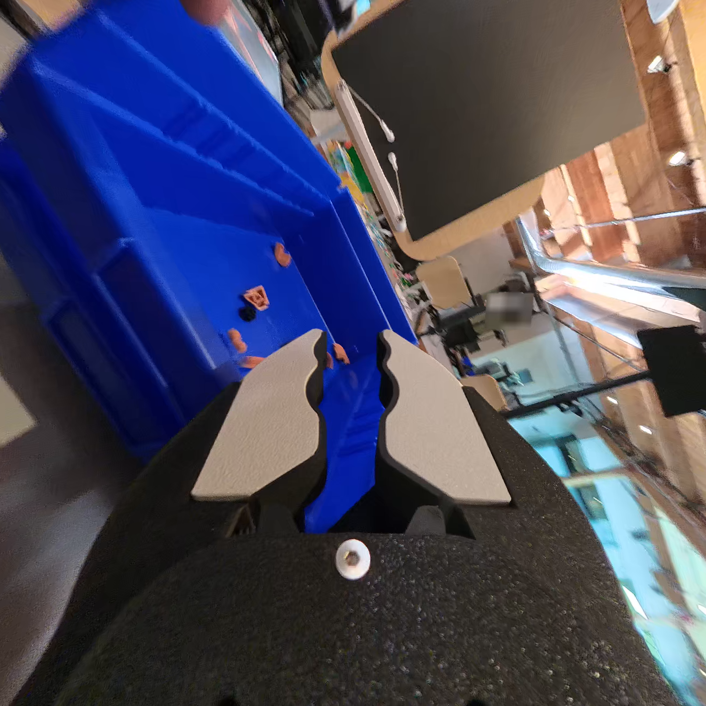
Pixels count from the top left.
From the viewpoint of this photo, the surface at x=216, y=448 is 7 cm away.
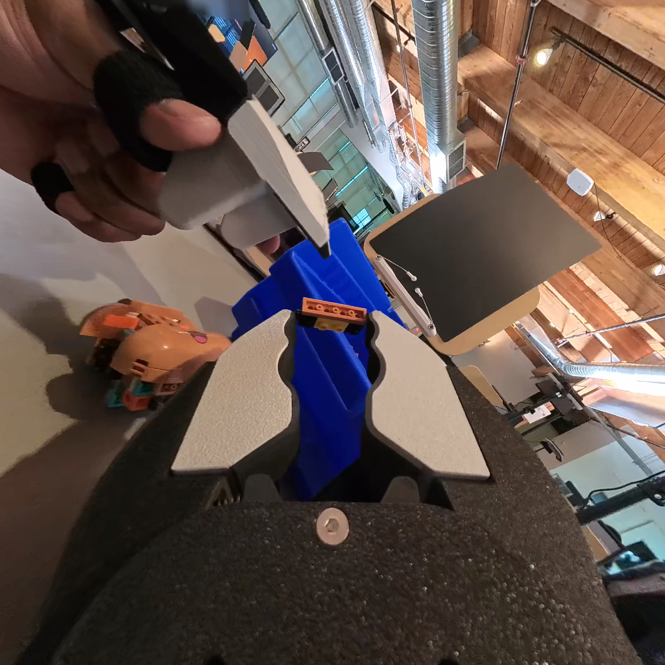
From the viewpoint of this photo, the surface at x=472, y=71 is 333 cm away.
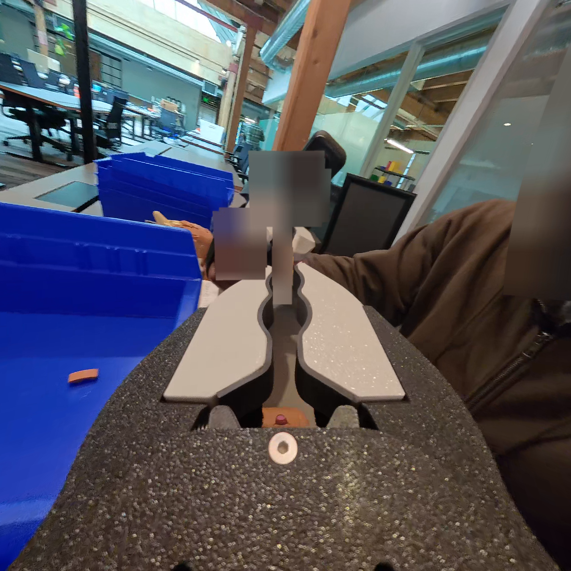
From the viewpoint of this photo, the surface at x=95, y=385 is 19 cm away.
